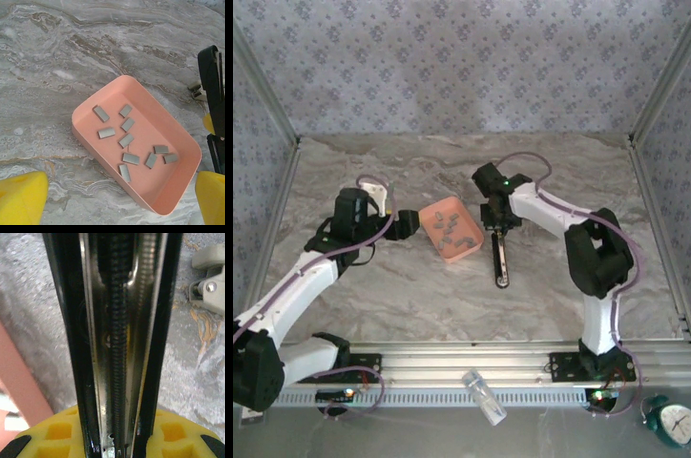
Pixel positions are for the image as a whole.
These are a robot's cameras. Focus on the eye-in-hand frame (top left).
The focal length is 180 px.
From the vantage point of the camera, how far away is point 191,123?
0.361 metres

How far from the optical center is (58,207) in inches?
8.88

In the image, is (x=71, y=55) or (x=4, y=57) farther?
(x=71, y=55)

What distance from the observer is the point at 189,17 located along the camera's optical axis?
0.538 m

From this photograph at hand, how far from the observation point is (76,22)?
0.366 m

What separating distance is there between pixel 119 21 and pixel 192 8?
0.309 m

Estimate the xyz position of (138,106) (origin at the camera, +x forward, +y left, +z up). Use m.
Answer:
(0.321, -0.046, 0.010)

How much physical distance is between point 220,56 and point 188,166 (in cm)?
17.1

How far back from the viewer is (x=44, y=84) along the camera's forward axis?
28.7 centimetres

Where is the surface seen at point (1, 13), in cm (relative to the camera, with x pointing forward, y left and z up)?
(31.4, 18.7, 16.7)

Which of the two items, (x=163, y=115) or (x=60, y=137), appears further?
(x=163, y=115)

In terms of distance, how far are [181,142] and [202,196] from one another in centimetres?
23.0

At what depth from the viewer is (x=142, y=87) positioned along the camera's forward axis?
29.6 cm

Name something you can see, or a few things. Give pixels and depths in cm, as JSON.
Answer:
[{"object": "tray", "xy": [145, 101], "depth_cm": 30.6}]

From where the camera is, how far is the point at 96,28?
37.9cm

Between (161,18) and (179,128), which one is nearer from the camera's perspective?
(179,128)

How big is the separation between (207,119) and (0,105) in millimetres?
299

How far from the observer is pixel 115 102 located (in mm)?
315
